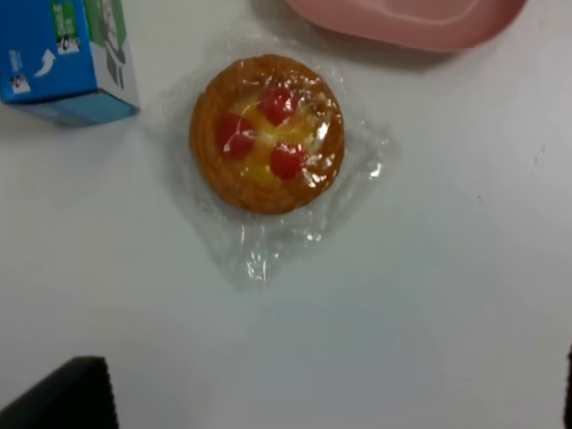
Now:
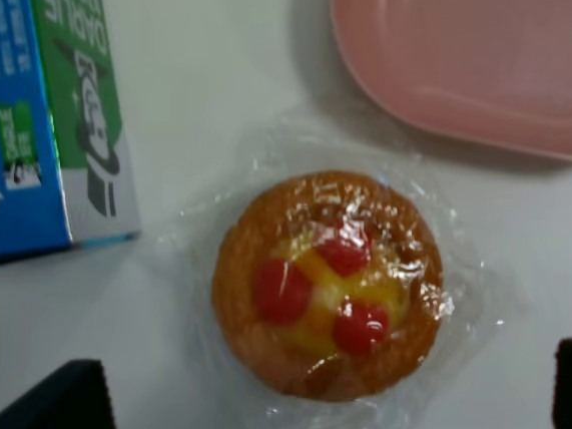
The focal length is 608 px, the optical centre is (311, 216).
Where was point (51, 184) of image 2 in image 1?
[86, 51]
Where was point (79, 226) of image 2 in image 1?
[103, 81]
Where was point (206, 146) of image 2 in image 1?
[184, 49]
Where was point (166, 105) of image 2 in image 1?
[156, 21]
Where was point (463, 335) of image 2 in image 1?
[364, 175]
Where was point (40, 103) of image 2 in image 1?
[79, 0]
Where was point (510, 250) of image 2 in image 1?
[395, 117]
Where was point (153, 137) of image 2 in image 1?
[147, 43]
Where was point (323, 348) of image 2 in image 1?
[264, 175]
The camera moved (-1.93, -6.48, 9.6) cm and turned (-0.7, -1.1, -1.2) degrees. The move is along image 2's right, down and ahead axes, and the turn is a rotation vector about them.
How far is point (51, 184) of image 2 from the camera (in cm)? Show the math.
In image 1: (86, 51)
Lens distortion: small
With the camera's turn undone = (86, 51) rotated by (0.7, 1.1, 1.2) degrees = (102, 40)
Parallax in y = 40 - 184 = -144 px
Pixels from centre = 40 - 216 = -176 px
Depth = (focal length * move down - pixels from centre * move ahead) / parallax = (608 * (-6.48) - (-176) * 9.6) / (-144) = (-3939.84 - (-1689.6)) / (-144) = -2250.24 / (-144) = 15.6 cm
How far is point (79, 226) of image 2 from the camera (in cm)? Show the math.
In image 1: (103, 81)
Lens distortion: small
With the camera's turn undone = (103, 81) rotated by (0.7, 1.1, 1.2) degrees = (118, 70)
Parallax in y = 70 - 226 = -156 px
Pixels from centre = 70 - 216 = -146 px
Depth = (focal length * move down - pixels from centre * move ahead) / parallax = (608 * (-6.48) - (-146) * 9.6) / (-156) = (-3939.84 - (-1401.6)) / (-156) = -2538.24 / (-156) = 16.3 cm
